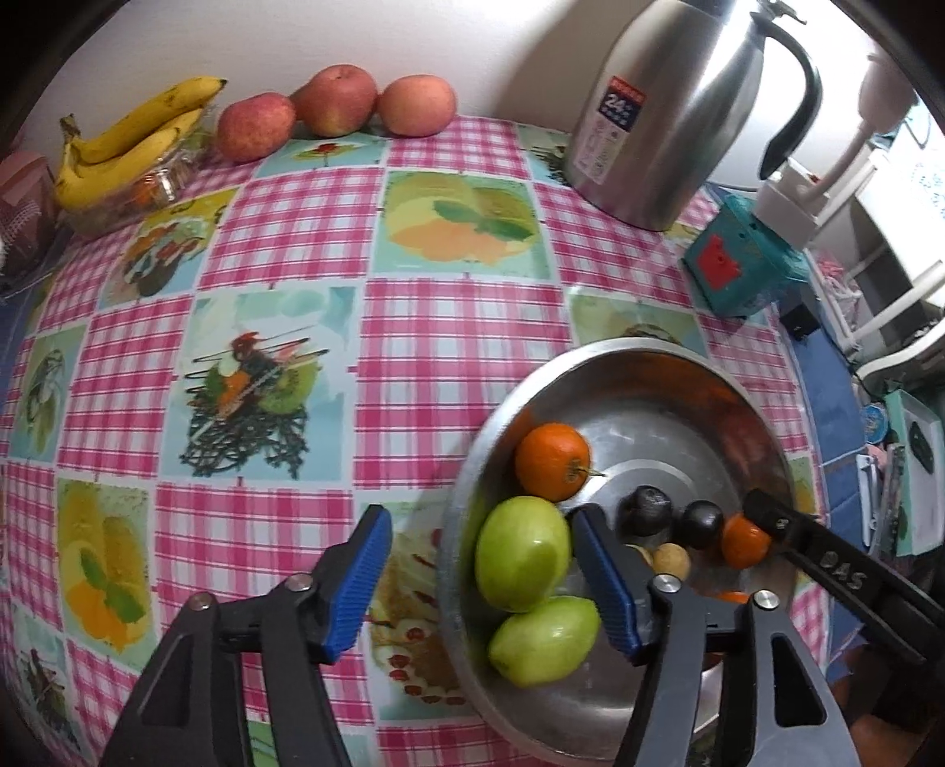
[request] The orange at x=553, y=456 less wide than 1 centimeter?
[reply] No
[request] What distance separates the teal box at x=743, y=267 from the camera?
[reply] 20.2 centimeters
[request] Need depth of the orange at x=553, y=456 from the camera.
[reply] 15.0 centimeters
